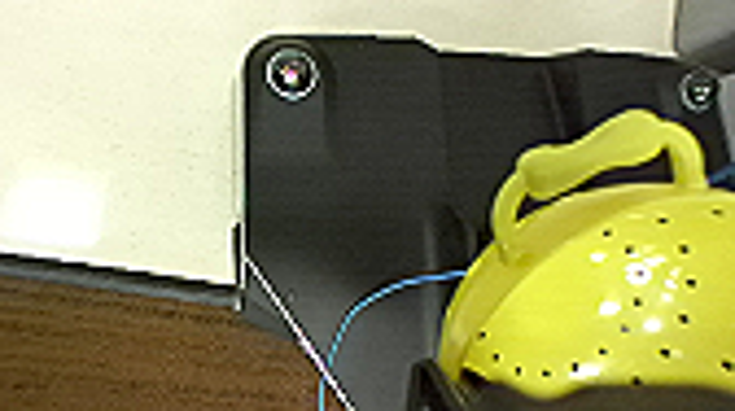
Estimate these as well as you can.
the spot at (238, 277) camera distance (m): 0.41
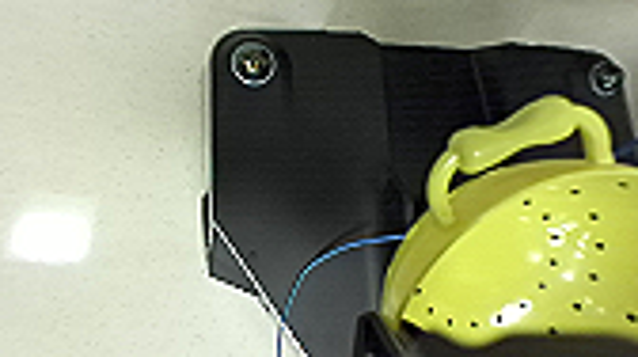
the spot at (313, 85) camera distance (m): 0.45
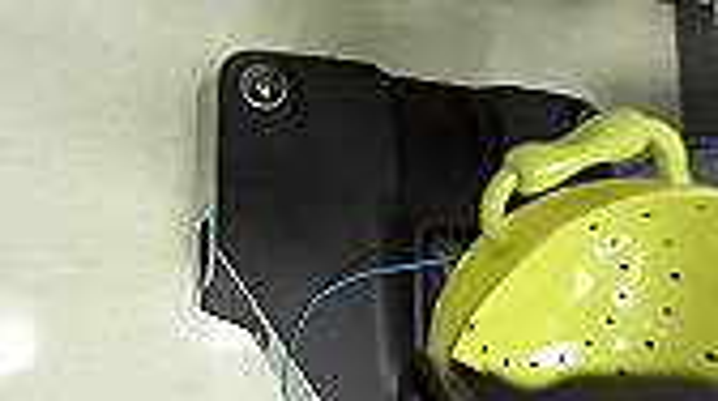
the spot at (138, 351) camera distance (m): 0.67
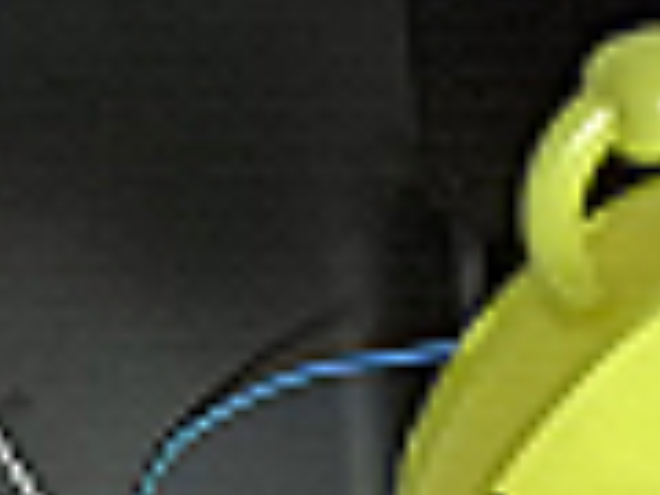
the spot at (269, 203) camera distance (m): 0.43
